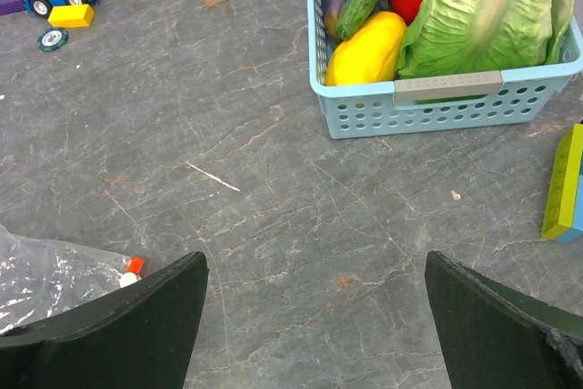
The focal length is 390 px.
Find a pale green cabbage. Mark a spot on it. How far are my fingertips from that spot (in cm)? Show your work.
Where the fingertips would meet: at (315, 258), depth ≈ 15.0 cm
Pale green cabbage: at (469, 36), depth ≈ 29.0 cm
Forward = object depth - fingertip depth = 29.0 - 15.0 = 14.0 cm
Right of the fingertips ≈ 11.5 cm
Down from the fingertips ≈ -15.2 cm
Distance = √(forward² + right² + down²) = √(14.0² + 11.5² + (-15.2)²) = 23.6 cm
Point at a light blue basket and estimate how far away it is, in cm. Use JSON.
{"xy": [370, 110], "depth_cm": 33.0}
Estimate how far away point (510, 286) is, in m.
0.305
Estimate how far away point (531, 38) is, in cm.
28.8
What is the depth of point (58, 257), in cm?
36.6
